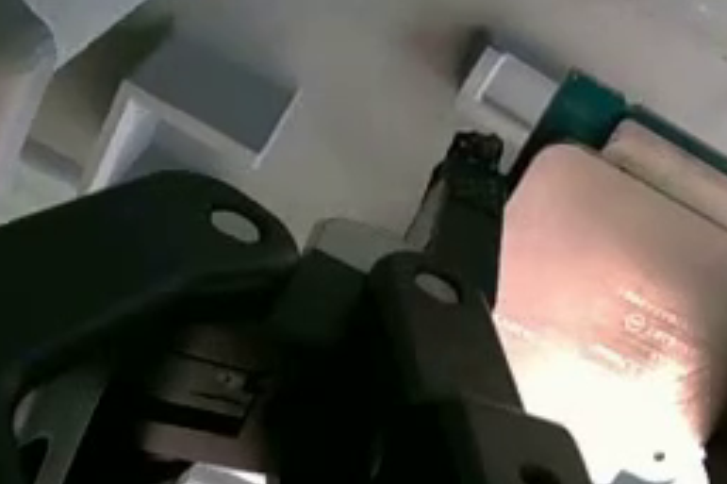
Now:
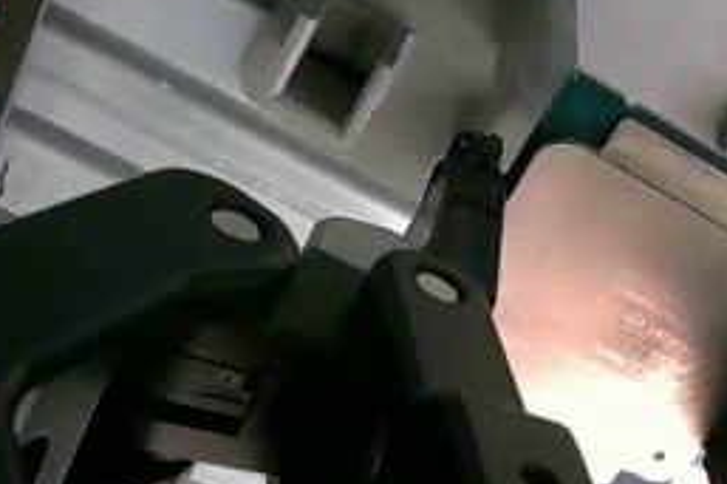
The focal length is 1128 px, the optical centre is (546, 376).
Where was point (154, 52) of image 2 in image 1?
out of view
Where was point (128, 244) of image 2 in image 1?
on the gripper
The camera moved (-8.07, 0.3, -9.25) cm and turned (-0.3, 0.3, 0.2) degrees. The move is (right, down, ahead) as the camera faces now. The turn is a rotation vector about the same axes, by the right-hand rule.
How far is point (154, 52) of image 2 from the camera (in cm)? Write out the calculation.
Same point in image 1: out of view, so can't triangulate
Depth by eye ≈ 36.5 cm
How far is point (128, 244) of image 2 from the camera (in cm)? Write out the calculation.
Same point in image 1: it moves with the camera, so can't triangulate
Depth by eye ≈ 9.6 cm
